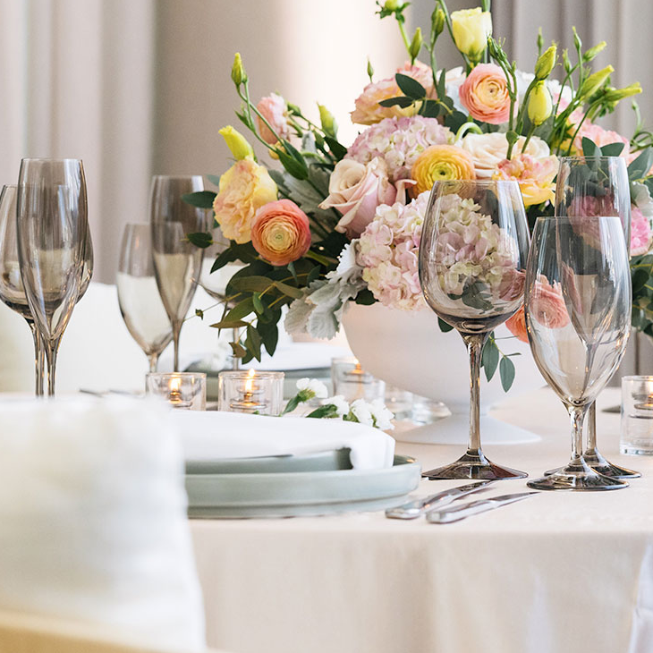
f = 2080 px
point-to-point distance the small white flower sprig located at <335, 406>–the folded white napkin located at <279, 436>: 21 cm
point-to-point distance the water goblet located at <472, 284>–the wine glass located at <597, 199>: 14 cm
point-to-point distance the spot at pixel <156, 250>–the spot at pixel <89, 351>: 78 cm
point-to-point distance the spot at pixel <231, 518>–the spot at pixel <66, 556>: 38 cm
measured depth of the folded white napkin located at <279, 436>: 137 cm
estimated depth of the water goblet located at <472, 284>: 150 cm
extra depth of the small white flower sprig located at <335, 406> over the spot at pixel <66, 556>: 64 cm
farther-by the spot at pixel <156, 250> vs the spot at pixel <231, 518>: 59 cm
